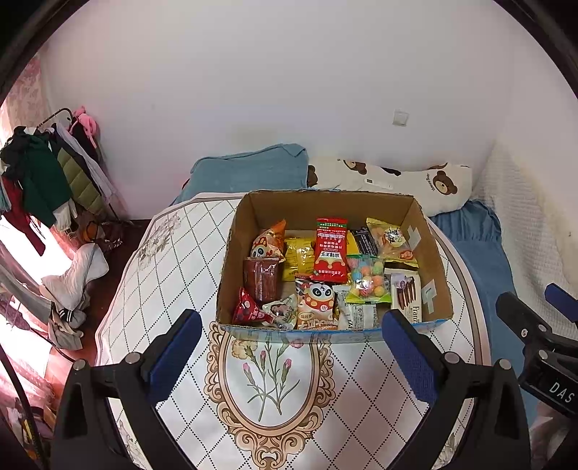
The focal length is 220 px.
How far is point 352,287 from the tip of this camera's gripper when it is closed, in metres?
0.231

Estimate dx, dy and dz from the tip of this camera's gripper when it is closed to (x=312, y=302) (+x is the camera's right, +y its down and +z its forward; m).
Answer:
(0.034, 0.058, 0.211)

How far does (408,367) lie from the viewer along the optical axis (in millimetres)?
76

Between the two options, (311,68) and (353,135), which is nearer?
(311,68)

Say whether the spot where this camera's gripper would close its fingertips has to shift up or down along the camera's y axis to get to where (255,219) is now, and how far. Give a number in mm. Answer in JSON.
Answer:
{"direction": "up", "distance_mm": 84}

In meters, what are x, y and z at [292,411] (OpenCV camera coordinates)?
(0.003, 0.251, 0.265)

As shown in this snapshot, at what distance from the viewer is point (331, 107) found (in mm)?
942

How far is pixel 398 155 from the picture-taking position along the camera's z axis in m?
1.065

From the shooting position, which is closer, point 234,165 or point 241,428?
point 241,428

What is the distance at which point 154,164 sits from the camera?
4.121 ft

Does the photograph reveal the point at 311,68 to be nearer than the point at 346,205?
No

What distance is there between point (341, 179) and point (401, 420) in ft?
3.353

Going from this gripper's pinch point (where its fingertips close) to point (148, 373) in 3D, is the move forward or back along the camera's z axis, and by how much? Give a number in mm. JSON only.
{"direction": "back", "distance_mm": 76}

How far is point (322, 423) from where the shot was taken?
25.1 centimetres

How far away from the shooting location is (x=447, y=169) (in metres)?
0.945

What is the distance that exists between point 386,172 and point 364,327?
38.62 inches

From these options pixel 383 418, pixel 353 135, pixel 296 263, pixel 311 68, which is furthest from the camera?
pixel 353 135

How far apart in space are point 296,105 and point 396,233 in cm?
89.3

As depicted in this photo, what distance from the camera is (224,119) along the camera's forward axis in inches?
40.76

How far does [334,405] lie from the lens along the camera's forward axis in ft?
0.880

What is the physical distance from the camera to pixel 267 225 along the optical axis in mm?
464

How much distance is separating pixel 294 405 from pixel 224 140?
126.0cm

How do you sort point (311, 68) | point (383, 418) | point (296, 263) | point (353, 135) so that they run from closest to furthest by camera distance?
point (383, 418), point (296, 263), point (311, 68), point (353, 135)

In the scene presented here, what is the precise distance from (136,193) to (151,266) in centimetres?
144.4

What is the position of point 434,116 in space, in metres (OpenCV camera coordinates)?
(0.755, -0.668, 0.842)

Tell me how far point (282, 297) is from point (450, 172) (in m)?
1.140

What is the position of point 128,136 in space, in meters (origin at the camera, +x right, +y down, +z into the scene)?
(-1.090, -0.721, 1.070)
